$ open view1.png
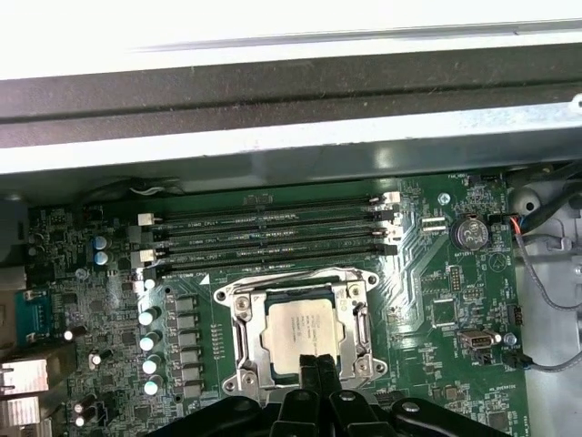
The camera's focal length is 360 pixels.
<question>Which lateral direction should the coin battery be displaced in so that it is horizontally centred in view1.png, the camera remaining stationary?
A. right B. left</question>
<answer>B. left</answer>
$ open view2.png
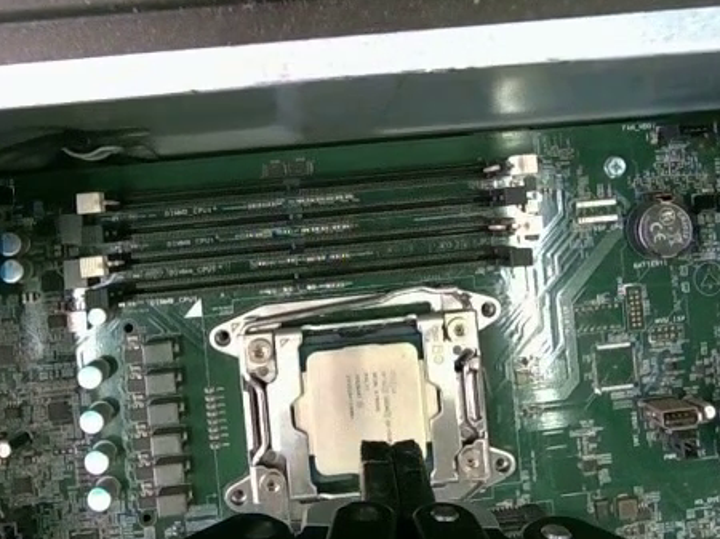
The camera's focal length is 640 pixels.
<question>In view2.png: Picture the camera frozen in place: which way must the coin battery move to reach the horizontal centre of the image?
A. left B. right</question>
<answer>A. left</answer>
